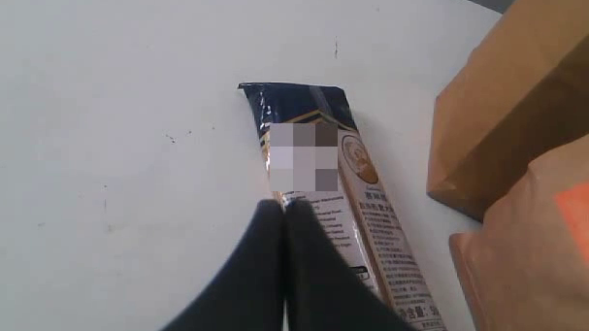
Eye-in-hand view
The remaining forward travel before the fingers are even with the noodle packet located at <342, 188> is 19 cm.
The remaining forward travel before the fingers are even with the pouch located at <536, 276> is 13 cm.
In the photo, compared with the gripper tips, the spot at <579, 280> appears lower.
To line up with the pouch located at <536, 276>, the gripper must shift right.
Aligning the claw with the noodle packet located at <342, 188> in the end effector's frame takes 4 cm to the right and 10 cm down.
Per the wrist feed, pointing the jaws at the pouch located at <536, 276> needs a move down.
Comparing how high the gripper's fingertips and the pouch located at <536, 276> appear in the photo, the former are higher.
